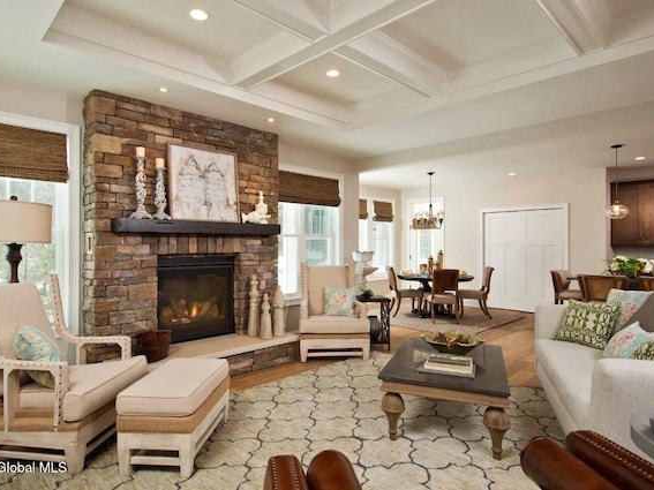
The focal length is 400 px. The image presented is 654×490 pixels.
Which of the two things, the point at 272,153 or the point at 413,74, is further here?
the point at 272,153

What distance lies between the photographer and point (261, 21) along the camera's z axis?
2712mm

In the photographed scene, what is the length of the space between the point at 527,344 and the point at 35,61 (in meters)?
5.62

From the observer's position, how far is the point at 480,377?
7.99ft

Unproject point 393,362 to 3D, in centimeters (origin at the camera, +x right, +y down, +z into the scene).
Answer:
(45, 79, 272)

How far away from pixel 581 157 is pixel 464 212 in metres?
2.60

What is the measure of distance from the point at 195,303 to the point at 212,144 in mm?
1650

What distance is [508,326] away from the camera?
239 inches

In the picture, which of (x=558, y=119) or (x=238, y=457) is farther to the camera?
(x=558, y=119)

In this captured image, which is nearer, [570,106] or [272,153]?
[570,106]

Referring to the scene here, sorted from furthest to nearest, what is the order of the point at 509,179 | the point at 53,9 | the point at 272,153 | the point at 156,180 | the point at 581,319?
the point at 509,179
the point at 272,153
the point at 156,180
the point at 581,319
the point at 53,9

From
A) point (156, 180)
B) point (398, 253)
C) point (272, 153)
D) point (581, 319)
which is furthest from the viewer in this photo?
point (398, 253)

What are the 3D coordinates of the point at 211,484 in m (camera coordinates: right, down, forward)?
(-0.58, 1.21, 2.01)

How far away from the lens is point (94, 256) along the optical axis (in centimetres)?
328

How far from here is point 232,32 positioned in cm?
285

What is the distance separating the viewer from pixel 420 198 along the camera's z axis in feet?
29.4

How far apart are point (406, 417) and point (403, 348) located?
0.49 m

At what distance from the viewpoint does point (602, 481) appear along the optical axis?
0.85 metres

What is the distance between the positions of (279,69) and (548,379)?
9.78 feet

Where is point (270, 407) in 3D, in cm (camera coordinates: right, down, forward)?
(-42, 121, 297)

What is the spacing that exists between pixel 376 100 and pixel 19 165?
3.21 m

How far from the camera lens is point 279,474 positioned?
838 millimetres

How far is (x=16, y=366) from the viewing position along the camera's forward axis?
204 centimetres
